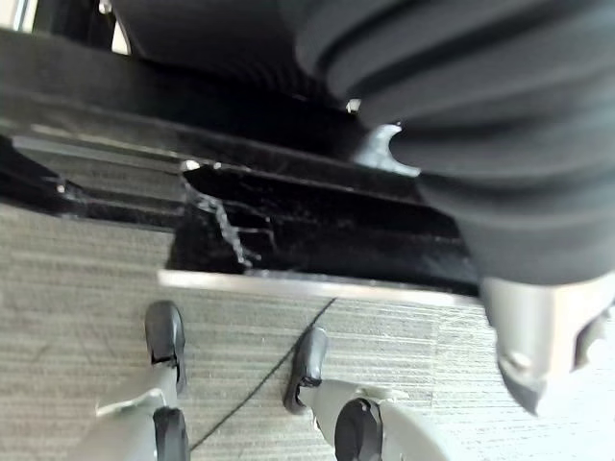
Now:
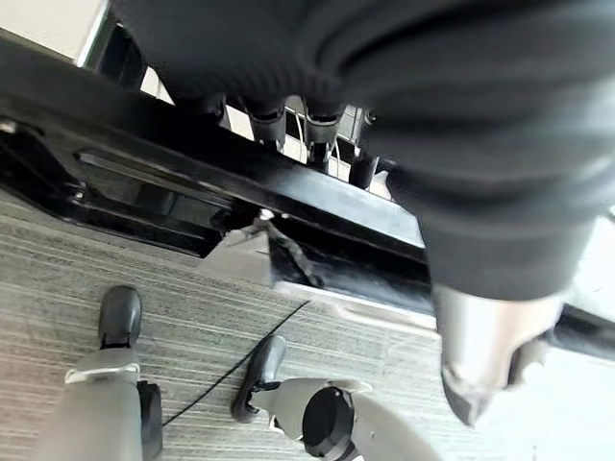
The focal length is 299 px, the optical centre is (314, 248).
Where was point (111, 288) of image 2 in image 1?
[151, 305]
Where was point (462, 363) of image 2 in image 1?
on the gripper
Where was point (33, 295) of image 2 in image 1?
[83, 321]
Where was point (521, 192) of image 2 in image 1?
on the gripper
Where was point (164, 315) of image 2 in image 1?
[204, 323]
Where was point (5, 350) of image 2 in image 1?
[70, 373]
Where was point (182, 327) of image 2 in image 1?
[222, 332]
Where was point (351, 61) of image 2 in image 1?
on the gripper
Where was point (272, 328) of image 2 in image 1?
[311, 322]
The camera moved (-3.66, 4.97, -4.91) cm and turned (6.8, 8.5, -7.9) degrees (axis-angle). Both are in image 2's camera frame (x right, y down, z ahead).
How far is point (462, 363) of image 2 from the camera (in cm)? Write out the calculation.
Match in image 1: it moves with the camera, so can't triangulate
Estimated depth: about 8.1 cm
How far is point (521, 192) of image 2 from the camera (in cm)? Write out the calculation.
Match in image 1: it moves with the camera, so can't triangulate
Estimated depth: about 5.3 cm
